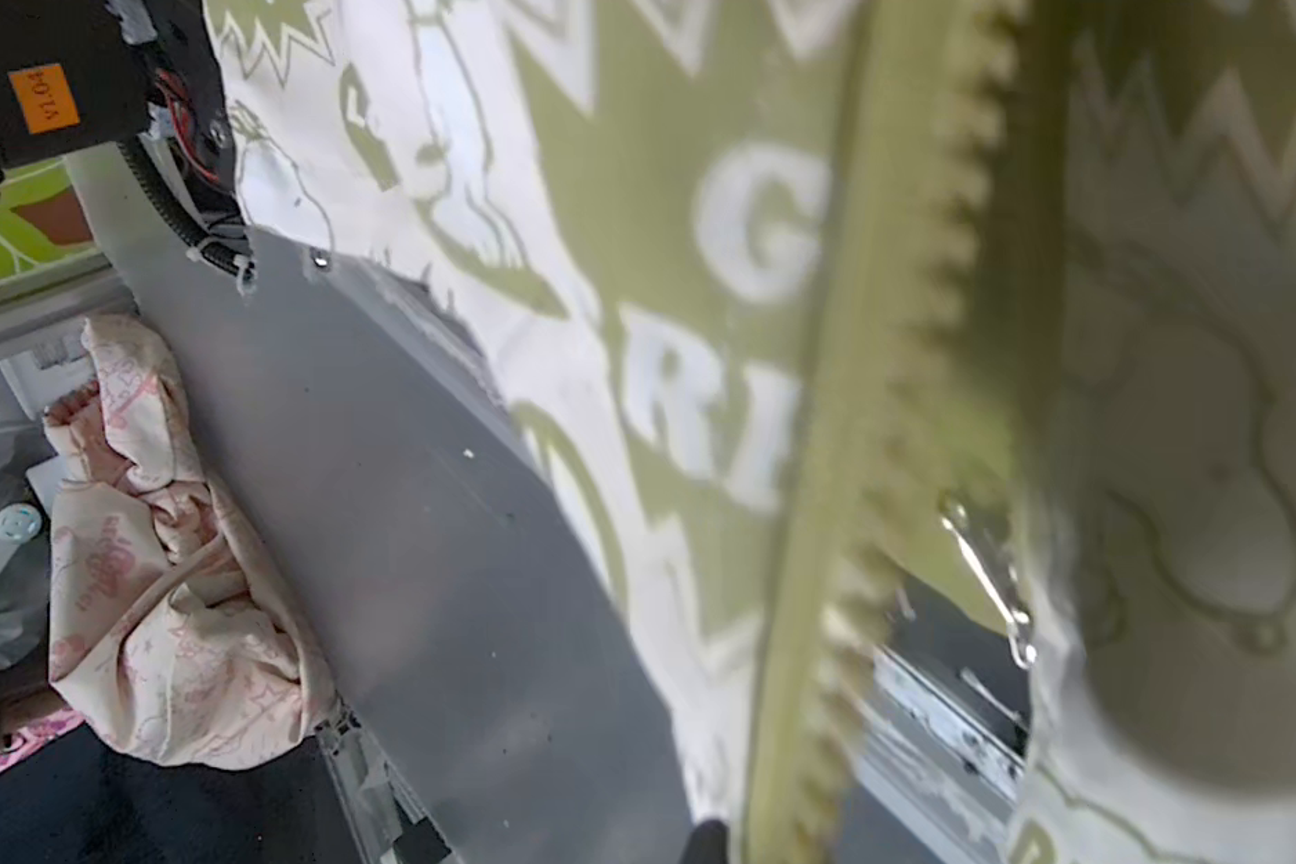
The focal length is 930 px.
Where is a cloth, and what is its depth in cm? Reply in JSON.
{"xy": [185, 653], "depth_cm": 56.6}
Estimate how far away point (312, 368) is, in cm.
39.1
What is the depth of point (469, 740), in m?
0.45
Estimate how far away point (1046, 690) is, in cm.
11.4
